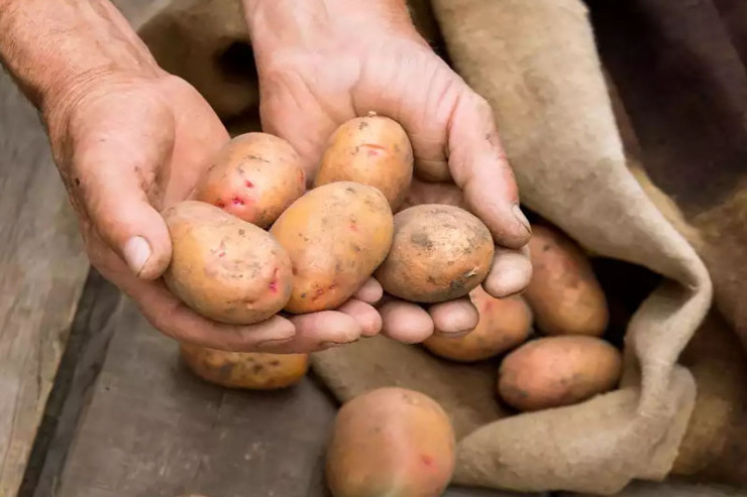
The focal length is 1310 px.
the potato with soil at [333, 243] width (real): 5 cm.
camera-to-potato with soil at [333, 243] distance: 56 cm.
